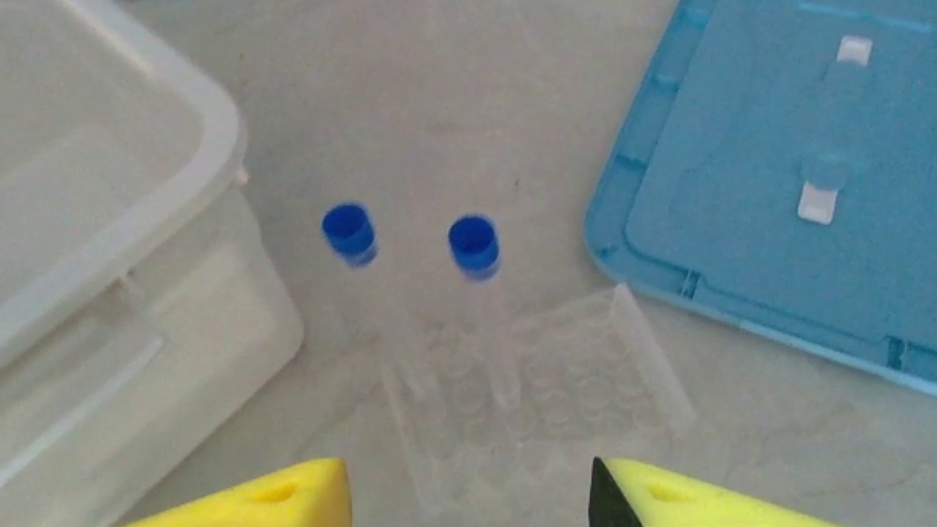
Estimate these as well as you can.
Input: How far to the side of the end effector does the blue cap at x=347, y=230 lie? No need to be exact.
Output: 0.04 meters left.
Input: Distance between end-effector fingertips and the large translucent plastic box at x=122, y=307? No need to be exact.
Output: About 0.17 meters.
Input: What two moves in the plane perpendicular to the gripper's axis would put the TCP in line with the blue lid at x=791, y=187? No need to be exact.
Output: 0.20 meters right; 0.06 meters down.
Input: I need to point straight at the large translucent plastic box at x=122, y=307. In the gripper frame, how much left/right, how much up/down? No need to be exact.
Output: 0.12 meters left; 0.04 meters down.
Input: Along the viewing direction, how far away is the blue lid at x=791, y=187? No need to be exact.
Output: About 0.38 meters.
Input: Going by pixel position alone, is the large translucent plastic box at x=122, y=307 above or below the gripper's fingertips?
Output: Above.
